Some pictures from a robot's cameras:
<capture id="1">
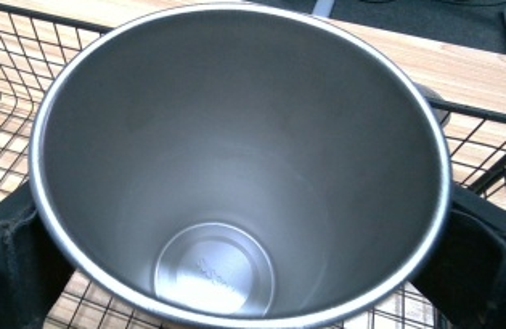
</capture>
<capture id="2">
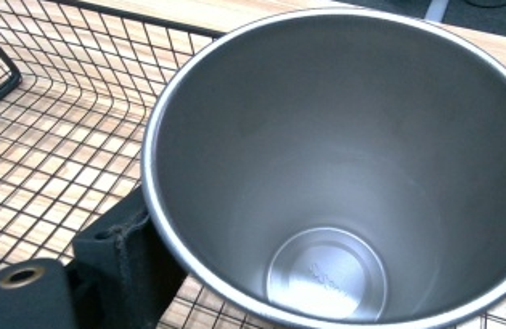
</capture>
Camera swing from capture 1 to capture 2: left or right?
left
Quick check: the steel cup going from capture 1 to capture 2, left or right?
right
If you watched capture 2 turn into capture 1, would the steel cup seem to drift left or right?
left
